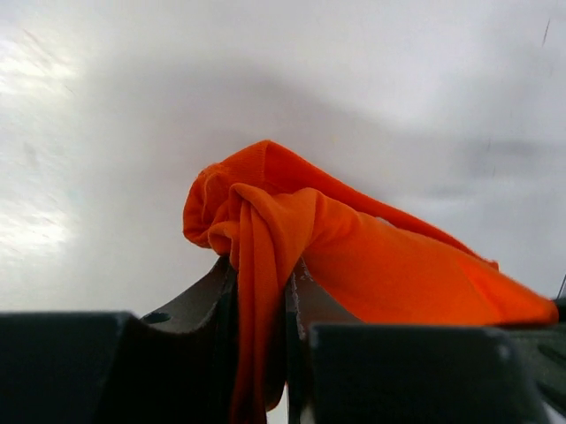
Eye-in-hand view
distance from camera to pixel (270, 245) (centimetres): 10.7
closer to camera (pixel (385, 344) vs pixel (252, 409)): pixel (385, 344)
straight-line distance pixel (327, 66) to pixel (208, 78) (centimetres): 9.8
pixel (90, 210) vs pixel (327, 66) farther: pixel (327, 66)
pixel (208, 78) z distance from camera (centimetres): 24.4
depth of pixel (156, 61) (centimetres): 22.7
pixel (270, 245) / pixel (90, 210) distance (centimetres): 18.5
